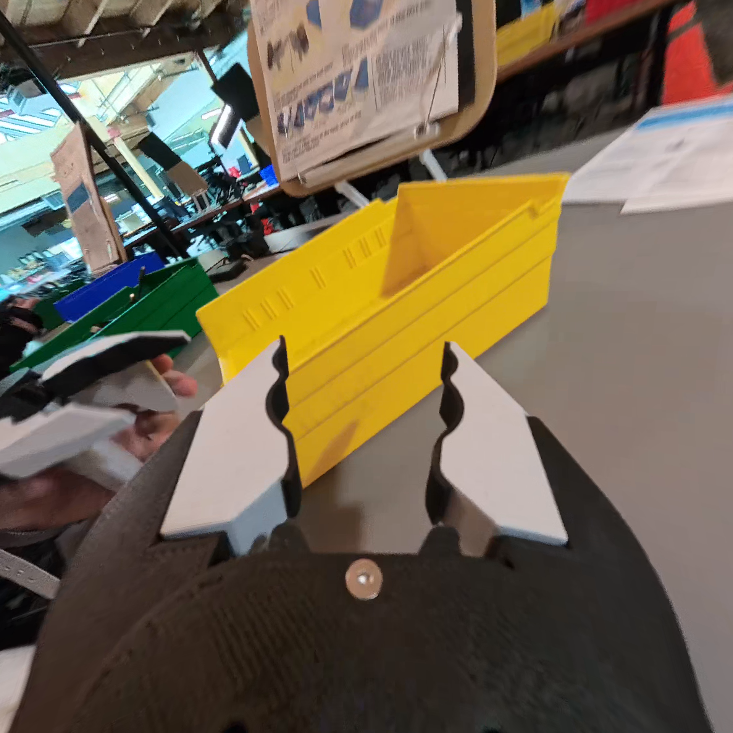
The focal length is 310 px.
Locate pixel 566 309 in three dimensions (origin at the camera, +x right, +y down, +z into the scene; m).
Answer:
(0.173, -0.049, 0.266)

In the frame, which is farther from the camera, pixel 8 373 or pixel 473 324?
pixel 8 373

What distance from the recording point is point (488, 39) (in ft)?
1.02

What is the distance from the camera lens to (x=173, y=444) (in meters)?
0.08

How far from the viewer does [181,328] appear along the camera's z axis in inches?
21.72

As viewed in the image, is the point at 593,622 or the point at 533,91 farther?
the point at 533,91

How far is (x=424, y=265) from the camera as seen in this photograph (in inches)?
16.33

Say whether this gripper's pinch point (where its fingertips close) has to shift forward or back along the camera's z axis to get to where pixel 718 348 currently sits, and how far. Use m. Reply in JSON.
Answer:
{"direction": "forward", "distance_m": 0.040}

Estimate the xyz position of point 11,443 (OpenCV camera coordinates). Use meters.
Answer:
(-0.150, 0.033, 0.130)

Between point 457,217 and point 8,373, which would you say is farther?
point 8,373

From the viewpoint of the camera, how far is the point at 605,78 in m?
3.44

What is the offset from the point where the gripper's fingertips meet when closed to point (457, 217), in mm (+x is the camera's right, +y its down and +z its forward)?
(92, -136, 158)

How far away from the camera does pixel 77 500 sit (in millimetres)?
213

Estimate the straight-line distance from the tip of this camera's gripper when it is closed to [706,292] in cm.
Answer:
26.1

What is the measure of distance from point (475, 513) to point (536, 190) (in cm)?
24.8

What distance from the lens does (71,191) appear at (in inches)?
44.22

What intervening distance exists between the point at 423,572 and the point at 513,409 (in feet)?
0.19

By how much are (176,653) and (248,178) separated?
12.423 ft

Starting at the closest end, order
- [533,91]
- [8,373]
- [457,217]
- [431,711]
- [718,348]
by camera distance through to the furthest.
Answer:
[431,711], [718,348], [457,217], [8,373], [533,91]

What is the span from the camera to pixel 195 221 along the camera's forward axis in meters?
2.61

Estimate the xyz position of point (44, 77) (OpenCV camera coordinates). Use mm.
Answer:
(-1256, -1125, 1198)

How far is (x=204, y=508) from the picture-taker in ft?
0.21

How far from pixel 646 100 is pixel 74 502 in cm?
225.5

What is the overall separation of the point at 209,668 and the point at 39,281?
23.116ft

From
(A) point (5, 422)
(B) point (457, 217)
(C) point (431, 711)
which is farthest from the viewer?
(B) point (457, 217)

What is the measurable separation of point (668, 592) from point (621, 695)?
5.62 inches

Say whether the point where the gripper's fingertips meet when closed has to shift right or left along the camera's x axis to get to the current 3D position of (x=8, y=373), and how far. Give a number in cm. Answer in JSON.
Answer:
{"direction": "left", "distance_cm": 101.5}
